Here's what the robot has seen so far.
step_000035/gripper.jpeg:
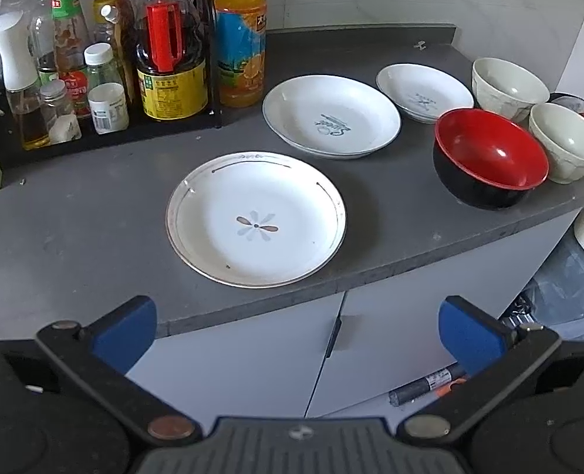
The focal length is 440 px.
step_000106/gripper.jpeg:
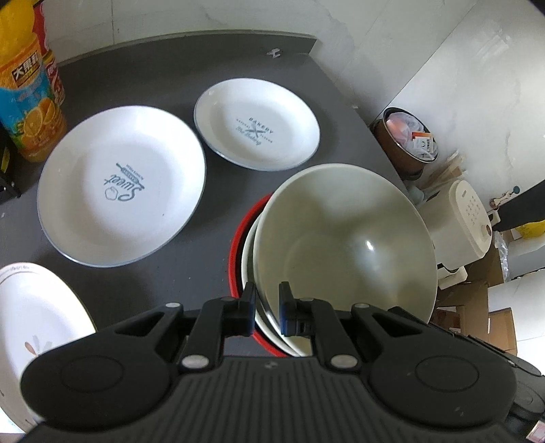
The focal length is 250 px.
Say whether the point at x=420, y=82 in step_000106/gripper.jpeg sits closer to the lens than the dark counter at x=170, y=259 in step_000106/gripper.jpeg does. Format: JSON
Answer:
{"result": false}
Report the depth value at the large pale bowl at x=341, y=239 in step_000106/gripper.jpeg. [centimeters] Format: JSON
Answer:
{"result_cm": 22.9}
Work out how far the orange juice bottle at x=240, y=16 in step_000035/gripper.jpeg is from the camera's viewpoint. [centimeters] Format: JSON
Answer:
{"result_cm": 55.6}
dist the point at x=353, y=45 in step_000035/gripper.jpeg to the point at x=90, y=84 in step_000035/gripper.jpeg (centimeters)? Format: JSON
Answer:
{"result_cm": 54.3}
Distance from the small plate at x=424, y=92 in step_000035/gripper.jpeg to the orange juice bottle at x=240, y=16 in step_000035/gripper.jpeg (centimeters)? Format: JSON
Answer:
{"result_cm": 37.7}
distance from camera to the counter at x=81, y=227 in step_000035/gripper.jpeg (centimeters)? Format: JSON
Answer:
{"result_cm": 51.5}
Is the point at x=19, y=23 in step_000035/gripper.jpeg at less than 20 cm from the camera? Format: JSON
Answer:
{"result": false}
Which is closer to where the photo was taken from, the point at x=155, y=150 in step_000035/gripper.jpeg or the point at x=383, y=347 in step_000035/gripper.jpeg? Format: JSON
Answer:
{"result": "point at x=155, y=150 in step_000035/gripper.jpeg"}
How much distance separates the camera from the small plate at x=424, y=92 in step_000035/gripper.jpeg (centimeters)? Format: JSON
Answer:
{"result_cm": 75.2}
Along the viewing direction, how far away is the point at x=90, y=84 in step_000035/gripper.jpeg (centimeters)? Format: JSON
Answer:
{"result_cm": 55.7}
